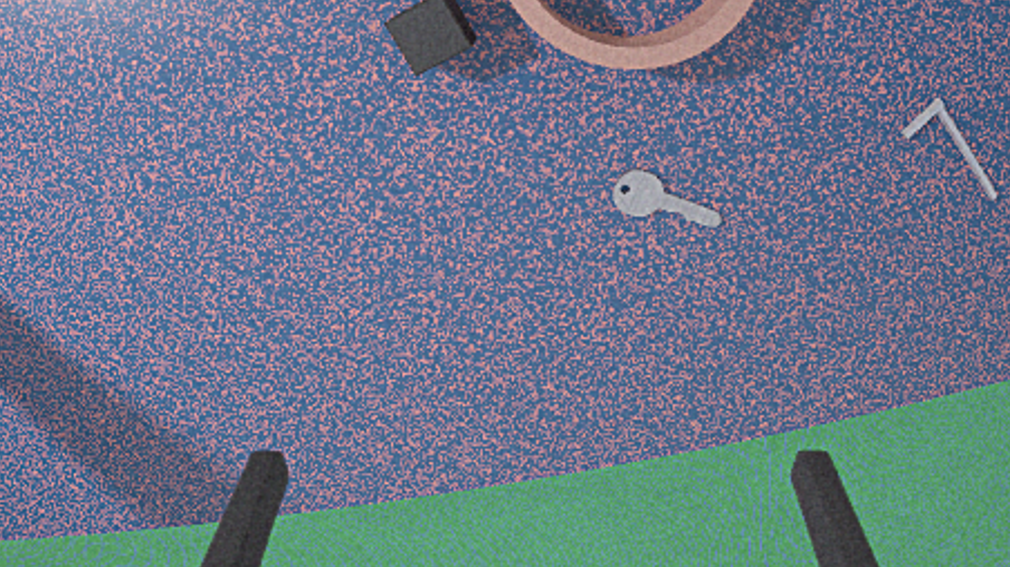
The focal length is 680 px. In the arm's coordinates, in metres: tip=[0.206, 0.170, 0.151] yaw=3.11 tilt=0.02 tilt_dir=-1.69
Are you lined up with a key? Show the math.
Key: pixel (655, 197)
Where the gripper would land: (538, 149)
Gap right in the image ≈ 0.047 m
Gap up in the image ≈ -0.020 m
Image right, in the arm's axes = (cos(yaw), sin(yaw)) = (cos(3.11), sin(3.11)) = (-1.000, 0.032)
Image up, in the arm's axes = (-sin(yaw), cos(yaw)) = (-0.032, -1.000)
Move = gap right * image right + gap up * image up = 0.047 * (-1.000, 0.032) + (-0.020) * (-0.032, -1.000) = (-0.046, 0.022) m
Goal = tip + move = (0.206, 0.170) + (-0.046, 0.022) = (0.160, 0.192) m
Distance to move = sqrt((-0.046)^2 + 0.022^2) = 0.051 m
Lined up (within 0.02 m)? 0.051 >= 0.02, so no
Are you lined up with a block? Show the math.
Block: pixel (432, 32)
Where the gripper would land: (538, 149)
Gap right in the image ≈ -0.036 m
Gap up in the image ≈ 0.051 m
Image right, in the arm's axes = (cos(yaw), sin(yaw)) = (cos(3.11), sin(3.11)) = (-1.000, 0.032)
Image up, in the arm's axes = (-sin(yaw), cos(yaw)) = (-0.032, -1.000)
Move = gap right * image right + gap up * image up = -0.036 * (-1.000, 0.032) + 0.051 * (-0.032, -1.000) = (0.034, -0.052) m
Goal = tip + move = (0.206, 0.170) + (0.034, -0.052) = (0.240, 0.118) m
Distance to move = sqrt(0.034^2 + (-0.052)^2) = 0.062 m
Lined up (within 0.02 m)? 0.062 >= 0.02, so no
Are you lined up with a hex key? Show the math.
Hex key: pixel (957, 137)
Where the gripper would land: (538, 149)
Gap right in the image ≈ 0.180 m
Gap up in the image ≈ 0.018 m
Image right, in the arm's axes = (cos(yaw), sin(yaw)) = (cos(3.11), sin(3.11)) = (-1.000, 0.032)
Image up, in the arm's axes = (-sin(yaw), cos(yaw)) = (-0.032, -1.000)
Move = gap right * image right + gap up * image up = 0.180 * (-1.000, 0.032) + 0.018 * (-0.032, -1.000) = (-0.181, -0.012) m
Goal = tip + move = (0.206, 0.170) + (-0.181, -0.012) = (0.025, 0.158) m
Distance to move = sqrt((-0.181)^2 + (-0.012)^2) = 0.181 m
Lined up (within 0.02 m)? 0.181 >= 0.02, so no
